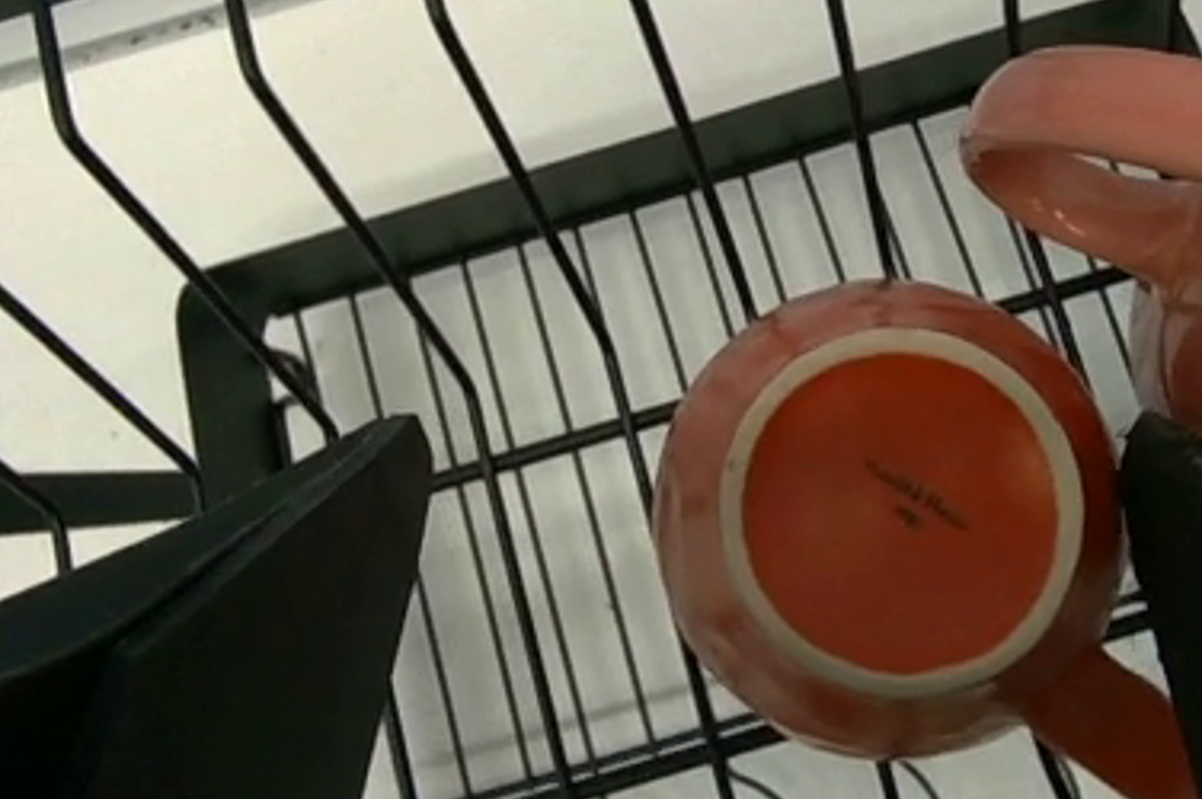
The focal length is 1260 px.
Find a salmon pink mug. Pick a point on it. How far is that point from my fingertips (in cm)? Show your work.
Where the fingertips would meet: pixel (764, 385), depth ≈ 14.9 cm
Salmon pink mug: pixel (883, 516), depth ≈ 12.9 cm
Forward = object depth - fingertip depth = 12.9 - 14.9 = -2.0 cm
Right of the fingertips ≈ 1.2 cm
Down from the fingertips ≈ 1.1 cm
Distance = sqrt(forward^2 + right^2 + down^2) = sqrt((-2.0)^2 + 1.2^2 + 1.1^2) = 2.6 cm
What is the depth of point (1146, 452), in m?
0.14
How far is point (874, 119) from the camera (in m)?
0.37
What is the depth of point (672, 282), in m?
0.38
